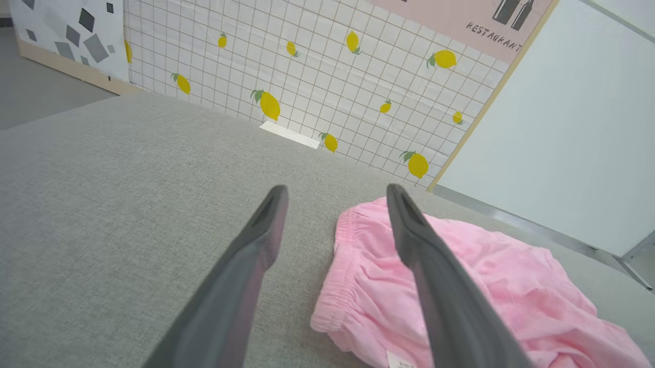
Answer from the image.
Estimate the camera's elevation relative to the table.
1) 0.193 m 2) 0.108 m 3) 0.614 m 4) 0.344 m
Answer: 1
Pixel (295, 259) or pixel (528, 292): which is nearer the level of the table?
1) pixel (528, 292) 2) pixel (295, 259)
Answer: 2
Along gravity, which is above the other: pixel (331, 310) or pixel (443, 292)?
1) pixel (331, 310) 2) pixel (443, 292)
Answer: 2
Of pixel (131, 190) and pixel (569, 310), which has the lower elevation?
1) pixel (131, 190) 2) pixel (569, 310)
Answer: 1
